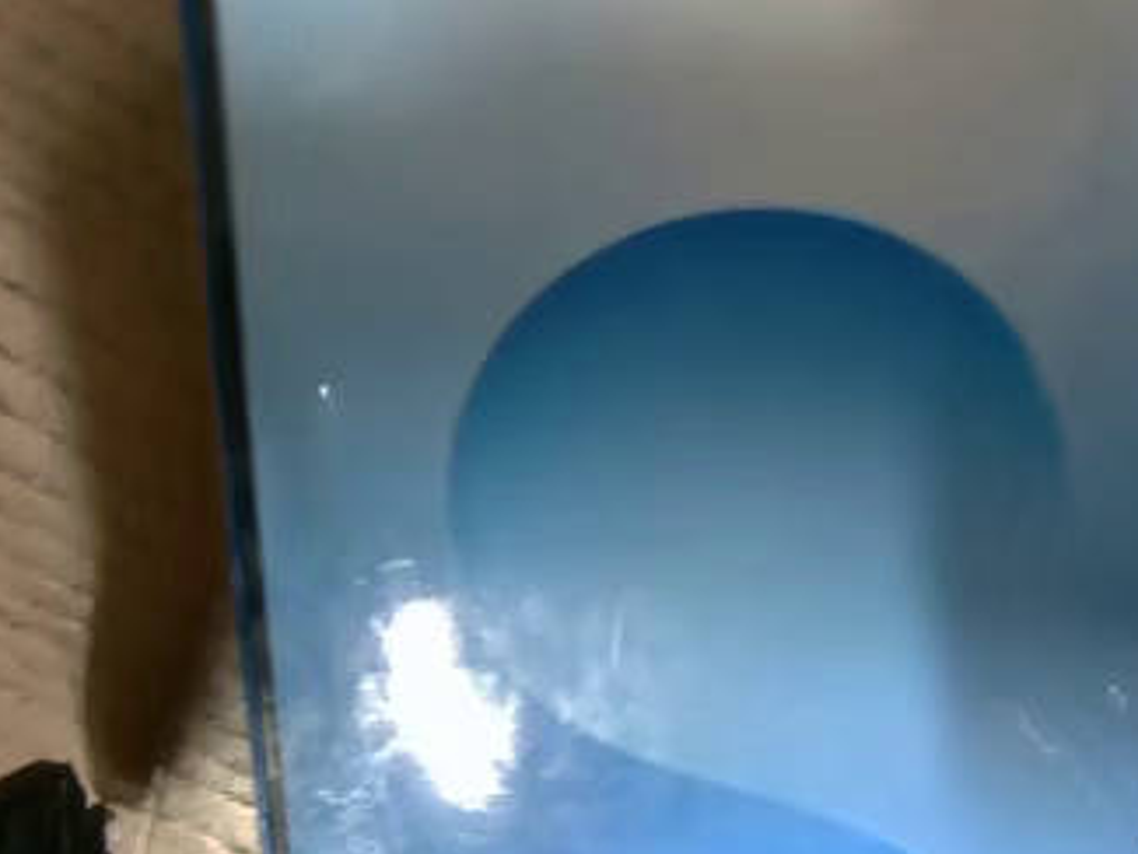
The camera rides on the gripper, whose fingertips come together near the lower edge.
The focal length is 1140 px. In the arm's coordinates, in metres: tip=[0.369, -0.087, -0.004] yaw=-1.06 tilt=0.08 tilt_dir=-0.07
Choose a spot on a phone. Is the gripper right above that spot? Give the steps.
Phone: at (800, 138)
Spot straight below the gripper: (651, 834)
Gap right in the picture ≈ 0.008 m
Gap up in the picture ≈ 0.057 m
Picture right, in the arm's axes = (cos(yaw), sin(yaw)) = (cos(-1.06), sin(-1.06)) = (0.489, -0.872)
Picture up, in the arm's axes = (-sin(yaw), cos(yaw)) = (0.872, 0.489)
Move = gap right * picture right + gap up * picture up = 0.008 * (0.489, -0.872) + 0.057 * (0.872, 0.489) = (0.054, 0.021) m
Goal = tip + move = (0.369, -0.087) + (0.054, 0.021) = (0.423, -0.066) m
Distance to move = sqrt(0.054^2 + 0.021^2) = 0.058 m
Lined up (within 0.02 m)? 0.058 >= 0.02, so no
